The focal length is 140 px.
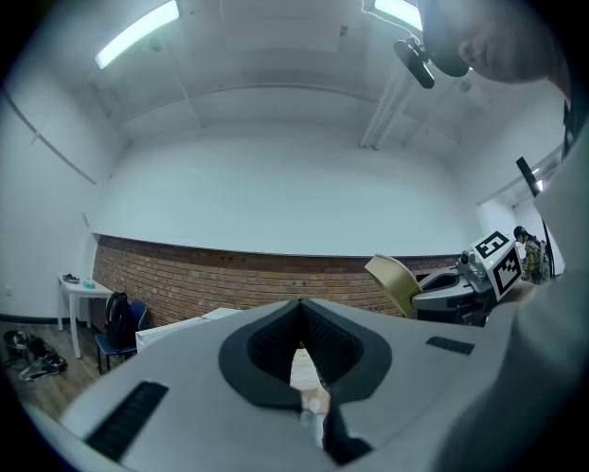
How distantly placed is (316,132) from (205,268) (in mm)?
1991

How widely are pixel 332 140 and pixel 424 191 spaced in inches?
54.11

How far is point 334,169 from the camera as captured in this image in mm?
1397

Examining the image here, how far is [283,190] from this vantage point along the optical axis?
1283 mm

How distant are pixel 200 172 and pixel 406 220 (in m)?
2.273

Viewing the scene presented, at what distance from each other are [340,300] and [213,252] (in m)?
1.223

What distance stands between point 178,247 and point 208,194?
622mm

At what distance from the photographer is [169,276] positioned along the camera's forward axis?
111.9 centimetres

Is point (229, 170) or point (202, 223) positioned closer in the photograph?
point (202, 223)

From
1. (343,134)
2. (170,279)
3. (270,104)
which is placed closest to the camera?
(170,279)

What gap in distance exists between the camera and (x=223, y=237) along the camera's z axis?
1.125 meters

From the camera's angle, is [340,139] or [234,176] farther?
[340,139]

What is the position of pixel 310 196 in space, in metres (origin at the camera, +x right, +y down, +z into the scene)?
(0.144, -0.362, 1.280)

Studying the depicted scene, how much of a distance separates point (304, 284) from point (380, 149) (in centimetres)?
194.7

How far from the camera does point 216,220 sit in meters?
1.162

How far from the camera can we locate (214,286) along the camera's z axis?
113.4cm

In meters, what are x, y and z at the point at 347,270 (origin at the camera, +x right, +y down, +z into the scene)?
(0.478, 0.317, 1.241)

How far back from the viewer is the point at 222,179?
4.199 feet

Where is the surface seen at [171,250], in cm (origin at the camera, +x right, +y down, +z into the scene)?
(-124.7, 15.7, 119.2)

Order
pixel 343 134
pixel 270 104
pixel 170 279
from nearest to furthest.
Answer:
pixel 170 279 → pixel 270 104 → pixel 343 134

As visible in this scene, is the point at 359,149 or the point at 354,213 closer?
the point at 354,213

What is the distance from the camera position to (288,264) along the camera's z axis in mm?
1231

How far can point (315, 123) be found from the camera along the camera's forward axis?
5.239 feet
